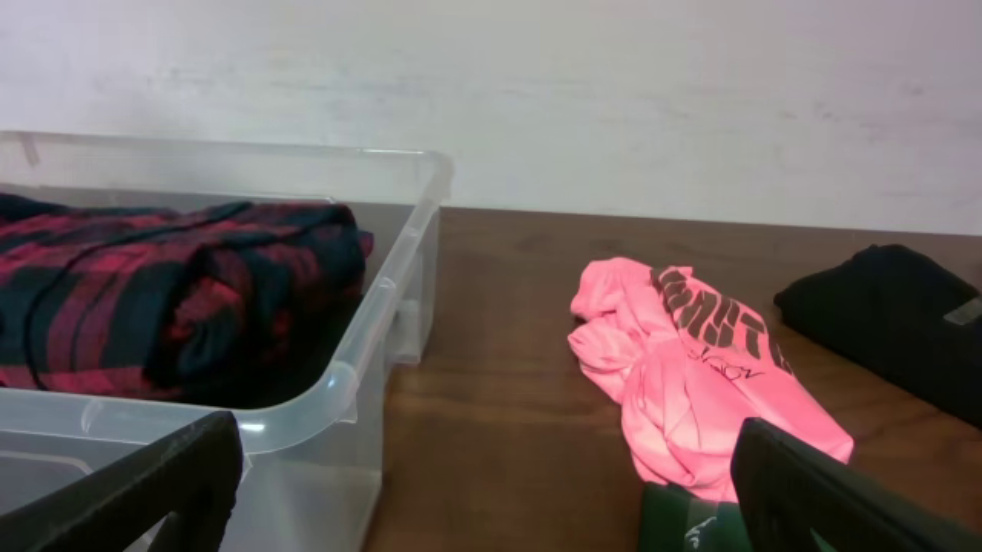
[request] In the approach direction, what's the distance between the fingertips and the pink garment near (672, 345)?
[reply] Around 21.0 centimetres.
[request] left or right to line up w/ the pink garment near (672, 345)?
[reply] Right.
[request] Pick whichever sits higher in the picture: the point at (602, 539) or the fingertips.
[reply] The fingertips.
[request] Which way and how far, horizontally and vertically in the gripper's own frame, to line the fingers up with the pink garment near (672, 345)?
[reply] Right 12.3 centimetres; down 11.0 centimetres.
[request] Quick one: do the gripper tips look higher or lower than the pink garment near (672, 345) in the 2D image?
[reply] Lower.
